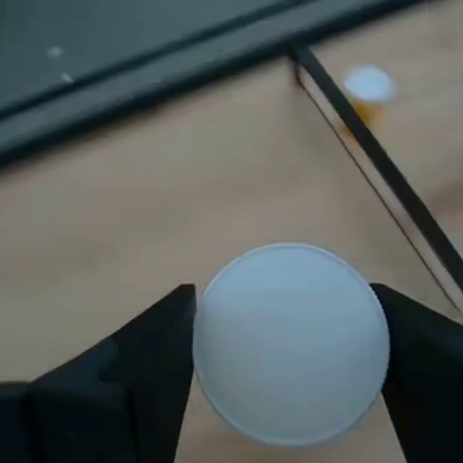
the white cap located at (369, 84) physical width:
2 inches
